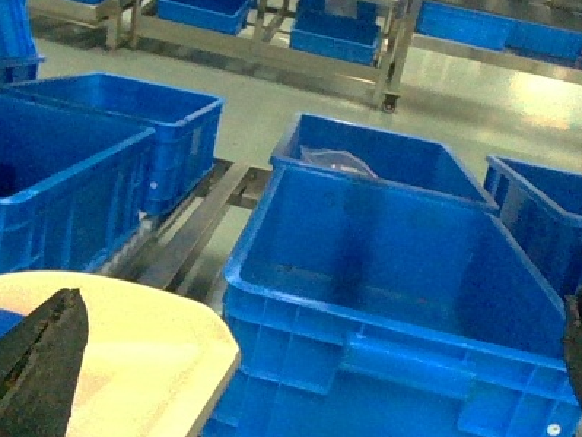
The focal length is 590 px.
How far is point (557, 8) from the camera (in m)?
1.109
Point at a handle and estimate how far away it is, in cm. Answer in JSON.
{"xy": [397, 363], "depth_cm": 45.7}
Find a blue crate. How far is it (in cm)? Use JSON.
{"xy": [397, 329], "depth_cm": 46.1}
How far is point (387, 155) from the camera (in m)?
1.280
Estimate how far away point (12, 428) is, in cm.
7.5
